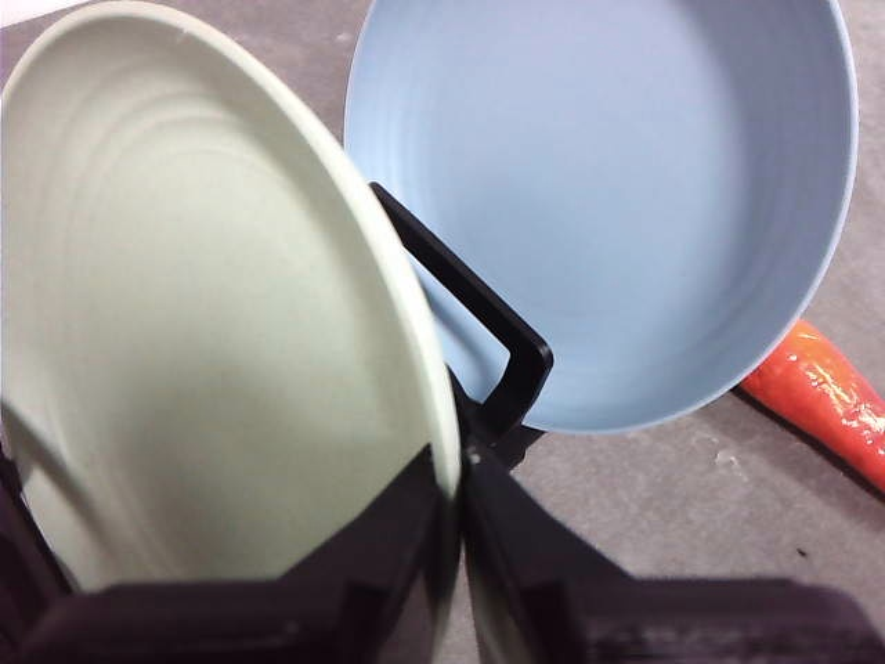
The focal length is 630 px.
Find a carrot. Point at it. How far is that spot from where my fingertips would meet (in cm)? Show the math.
Where the fingertips would meet: at (452, 459), depth ≈ 13.3 cm
Carrot: at (806, 381), depth ≈ 28.5 cm
Forward = object depth − fingertip depth = 28.5 − 13.3 = 15.2 cm
Right of the fingertips ≈ 16.0 cm
Down from the fingertips ≈ -0.5 cm
Total distance = √(forward² + right² + down²) = √(15.2² + 16.0² + (-0.5)²) = 22.1 cm
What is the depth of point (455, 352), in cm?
27.1
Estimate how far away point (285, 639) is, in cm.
5.2
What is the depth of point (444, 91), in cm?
26.9
